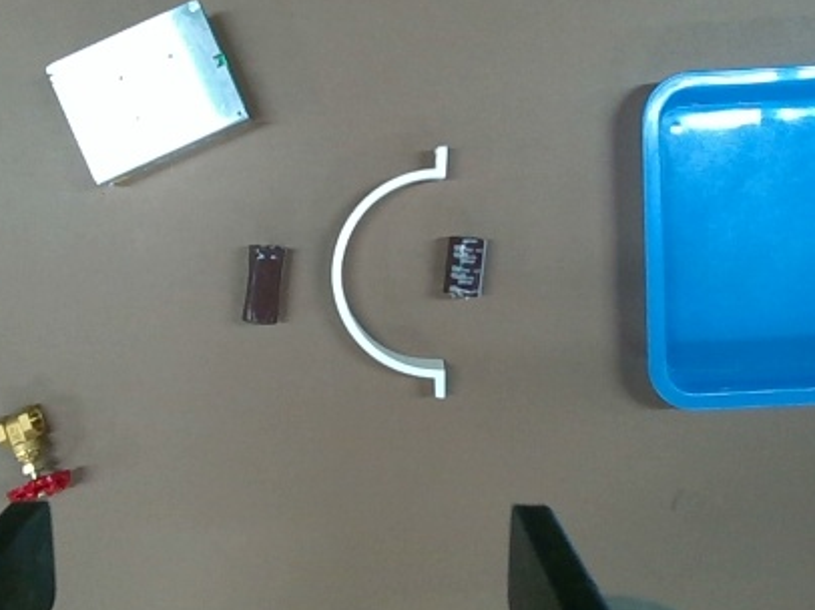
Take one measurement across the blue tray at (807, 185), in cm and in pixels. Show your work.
True size ≈ 25.9 cm
Opposite edges: (802, 66), (811, 401)
Apparent size = sqrt((811 - 802)^2 + (401 - 66)^2) = 335 px
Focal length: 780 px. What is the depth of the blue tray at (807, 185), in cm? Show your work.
Distance = focal length * true size / apparent size = 780 * 25.9 / 335 = 60.3 cm
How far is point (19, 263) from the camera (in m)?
0.65
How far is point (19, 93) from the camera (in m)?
0.64
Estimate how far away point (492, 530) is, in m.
0.65
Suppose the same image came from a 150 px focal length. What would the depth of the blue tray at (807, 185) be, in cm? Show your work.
Distance = focal length * true size / apparent size = 150 * 25.9 / 335 = 11.6 cm
